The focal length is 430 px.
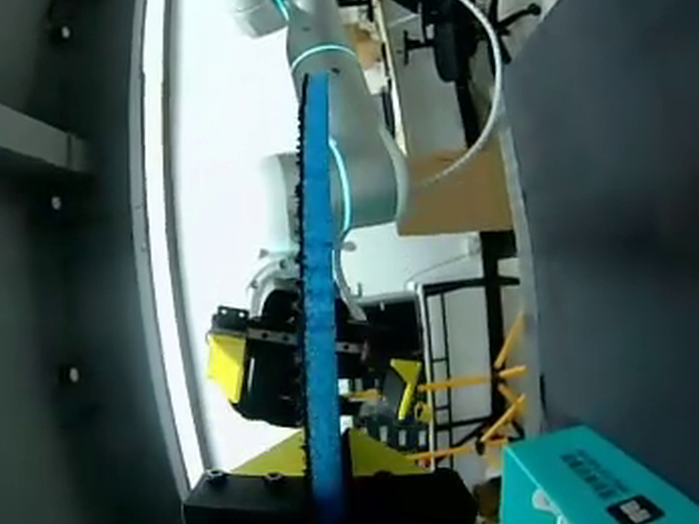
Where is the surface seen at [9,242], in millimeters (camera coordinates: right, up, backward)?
(-2247, 138, -2157)

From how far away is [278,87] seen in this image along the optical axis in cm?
319.4

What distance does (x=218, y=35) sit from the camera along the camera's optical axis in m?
3.197

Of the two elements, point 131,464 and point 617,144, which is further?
point 131,464

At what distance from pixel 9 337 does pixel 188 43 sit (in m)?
2.784

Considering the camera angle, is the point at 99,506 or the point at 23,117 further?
the point at 99,506

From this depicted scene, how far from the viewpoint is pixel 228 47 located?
319.8 centimetres

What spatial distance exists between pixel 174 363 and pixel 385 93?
249.3 centimetres

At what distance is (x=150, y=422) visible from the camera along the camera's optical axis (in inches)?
114.71

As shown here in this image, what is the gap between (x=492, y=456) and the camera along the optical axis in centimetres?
258.0

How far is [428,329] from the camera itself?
261.6 cm

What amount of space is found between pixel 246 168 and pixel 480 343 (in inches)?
90.44

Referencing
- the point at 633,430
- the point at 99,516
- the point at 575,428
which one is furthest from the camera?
the point at 99,516

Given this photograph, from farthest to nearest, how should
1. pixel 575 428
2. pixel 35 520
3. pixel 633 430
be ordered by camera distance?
pixel 35 520 > pixel 575 428 > pixel 633 430

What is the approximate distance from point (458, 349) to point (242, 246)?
73.31 inches

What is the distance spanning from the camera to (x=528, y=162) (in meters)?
0.770

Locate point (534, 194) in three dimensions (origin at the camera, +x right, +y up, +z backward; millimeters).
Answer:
(360, 131, -765)

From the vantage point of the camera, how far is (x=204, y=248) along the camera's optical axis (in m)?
3.217

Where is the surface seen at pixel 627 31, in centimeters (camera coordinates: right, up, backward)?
(34.2, 28.1, -38.0)

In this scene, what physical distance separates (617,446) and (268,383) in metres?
0.535

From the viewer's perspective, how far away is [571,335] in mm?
668

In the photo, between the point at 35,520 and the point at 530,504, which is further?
the point at 35,520

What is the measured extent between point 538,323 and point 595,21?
586mm
